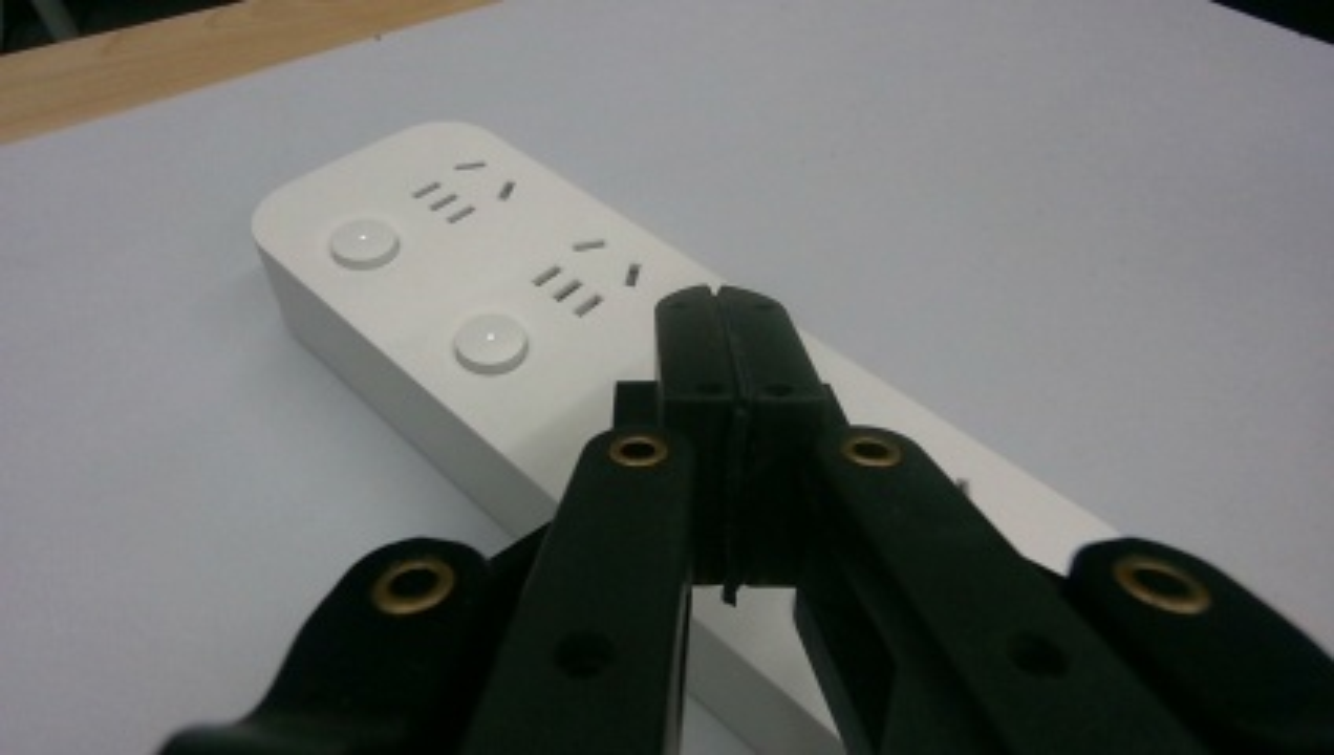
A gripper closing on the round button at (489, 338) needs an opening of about 0.6 in.
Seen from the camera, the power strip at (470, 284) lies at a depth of 6.0 in.
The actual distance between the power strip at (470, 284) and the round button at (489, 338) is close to 0.7 in.
